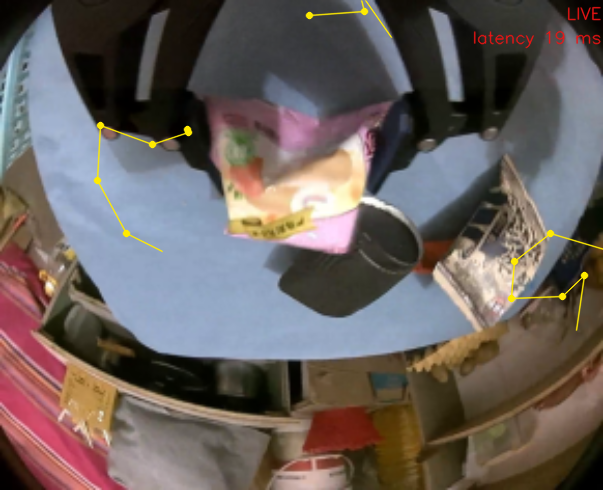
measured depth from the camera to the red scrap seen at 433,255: 16.8 centimeters.
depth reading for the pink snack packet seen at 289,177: 8.0 centimeters.
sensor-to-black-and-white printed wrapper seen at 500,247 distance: 12.2 centimeters.
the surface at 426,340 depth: 30.1 centimeters.
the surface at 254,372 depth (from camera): 64.9 centimeters.
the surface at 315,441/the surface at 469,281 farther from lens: The surface at 315,441.
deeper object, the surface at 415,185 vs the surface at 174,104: The surface at 415,185.
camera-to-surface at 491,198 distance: 12.8 centimeters.
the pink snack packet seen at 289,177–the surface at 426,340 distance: 33.9 centimeters.
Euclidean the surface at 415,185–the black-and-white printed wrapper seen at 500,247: 8.0 centimeters.
